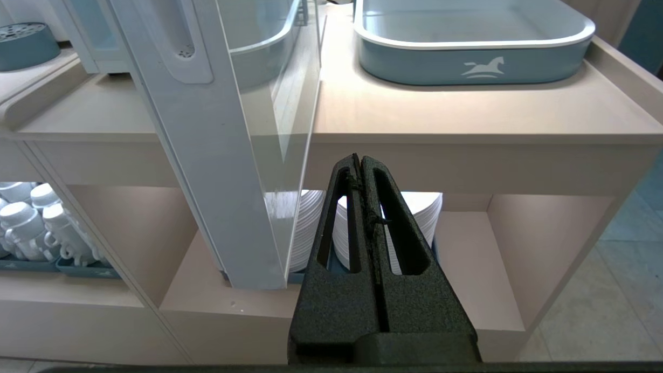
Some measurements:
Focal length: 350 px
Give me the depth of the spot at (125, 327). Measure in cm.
88.8 centimetres
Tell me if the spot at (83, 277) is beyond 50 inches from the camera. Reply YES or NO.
NO
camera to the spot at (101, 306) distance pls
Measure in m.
0.828 metres
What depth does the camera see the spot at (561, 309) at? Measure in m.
1.181 metres
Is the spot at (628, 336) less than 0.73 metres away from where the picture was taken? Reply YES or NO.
NO
